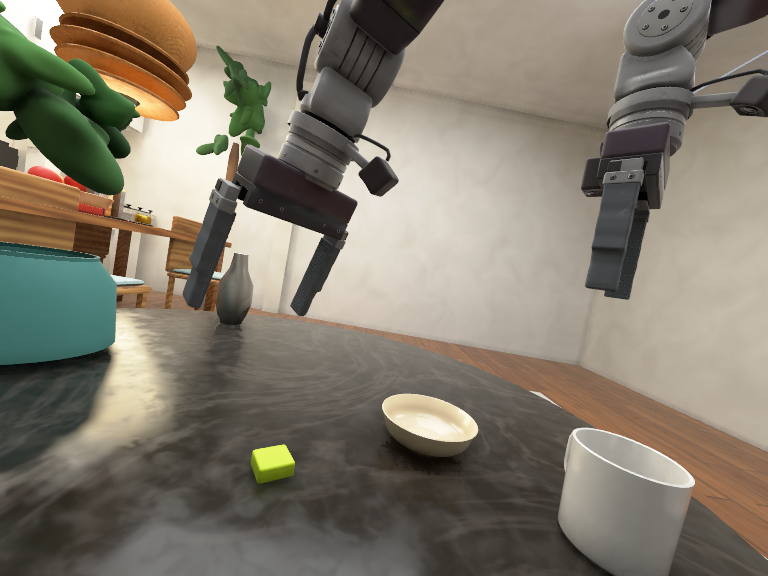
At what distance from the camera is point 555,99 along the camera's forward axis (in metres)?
3.505

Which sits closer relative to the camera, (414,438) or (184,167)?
(414,438)

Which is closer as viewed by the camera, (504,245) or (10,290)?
(10,290)

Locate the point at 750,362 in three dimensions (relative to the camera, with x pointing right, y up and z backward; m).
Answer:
(2.725, -0.554, -2.271)

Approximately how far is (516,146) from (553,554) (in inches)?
172.68

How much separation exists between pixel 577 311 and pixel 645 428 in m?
2.119

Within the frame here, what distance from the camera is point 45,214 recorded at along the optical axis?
4.434ft

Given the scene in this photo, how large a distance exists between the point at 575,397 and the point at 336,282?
277.1 cm

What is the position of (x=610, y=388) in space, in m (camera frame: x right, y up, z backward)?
(2.297, -1.019, -3.098)

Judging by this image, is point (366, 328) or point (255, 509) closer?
point (255, 509)

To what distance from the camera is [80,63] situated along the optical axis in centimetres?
53.1

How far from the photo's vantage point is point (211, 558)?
24.5 centimetres

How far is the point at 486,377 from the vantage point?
35.96 inches

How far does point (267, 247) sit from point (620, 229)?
3.990 metres

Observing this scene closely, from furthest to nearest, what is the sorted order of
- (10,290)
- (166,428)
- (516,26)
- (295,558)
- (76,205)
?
(516,26) > (76,205) > (10,290) > (166,428) > (295,558)

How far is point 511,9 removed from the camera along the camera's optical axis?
250.7 centimetres

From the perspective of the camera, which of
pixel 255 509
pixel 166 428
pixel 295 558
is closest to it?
pixel 295 558

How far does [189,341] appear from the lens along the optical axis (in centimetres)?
75.2

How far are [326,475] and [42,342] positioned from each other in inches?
19.80

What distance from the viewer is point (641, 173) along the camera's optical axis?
265mm

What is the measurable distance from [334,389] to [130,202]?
457.5 centimetres

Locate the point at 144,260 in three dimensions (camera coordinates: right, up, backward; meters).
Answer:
(-3.004, 0.345, -3.831)

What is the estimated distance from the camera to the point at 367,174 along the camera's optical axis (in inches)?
10.25
